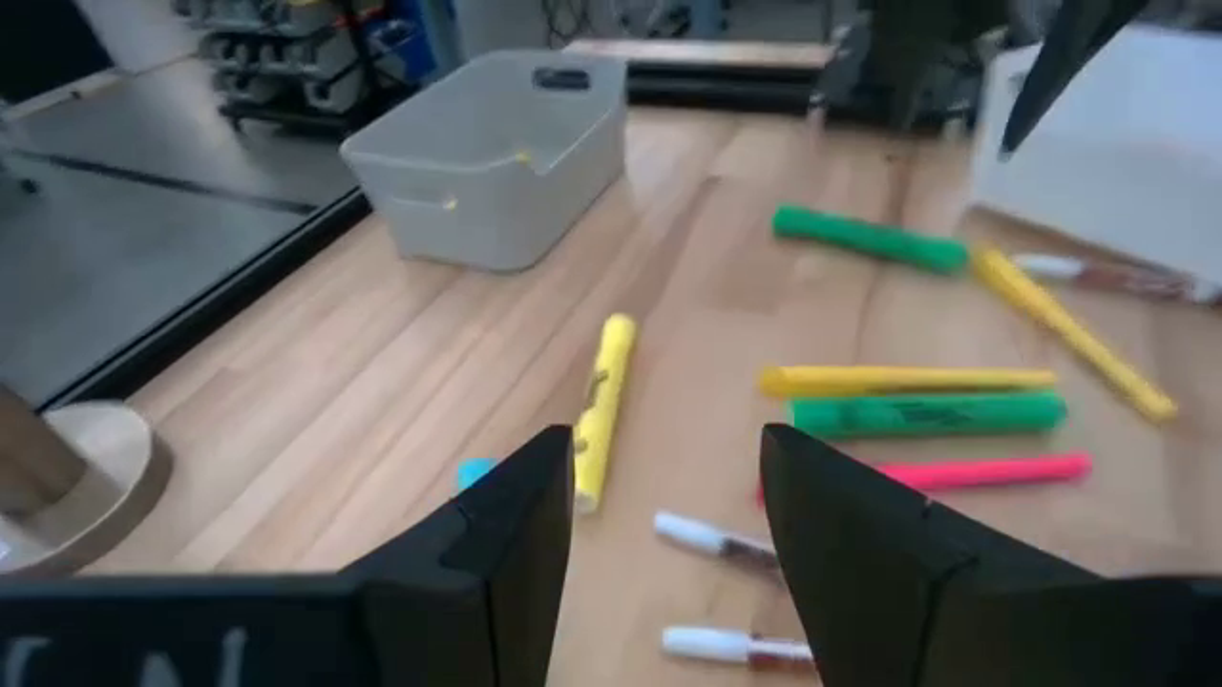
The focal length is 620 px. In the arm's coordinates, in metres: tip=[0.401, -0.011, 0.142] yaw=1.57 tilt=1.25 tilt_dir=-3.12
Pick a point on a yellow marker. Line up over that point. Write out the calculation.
Yellow marker: pixel (610, 399)
Where the gripper would land: below the picture
Offset right in the picture ≈ -0.023 m
Offset up in the picture ≈ 0.149 m
Picture right, in the arm's axes = (cos(yaw), sin(yaw)) = (cos(1.57), sin(1.57)) = (0.001, 1.000)
Picture up, in the arm's axes = (-sin(yaw), cos(yaw)) = (-1.000, 0.001)
Move = offset right * picture right + offset up * picture up = -0.023 * (0.001, 1.000) + 0.149 * (-1.000, 0.001) = (-0.149, -0.023) m
New position = tip + move = (0.401, -0.011) + (-0.149, -0.023) = (0.252, -0.034) m
Length of the move = sqrt((-0.149)^2 + (-0.023)^2) = 0.151 m
Lined up before moving (within 0.02 m)? 0.151 >= 0.02, so no
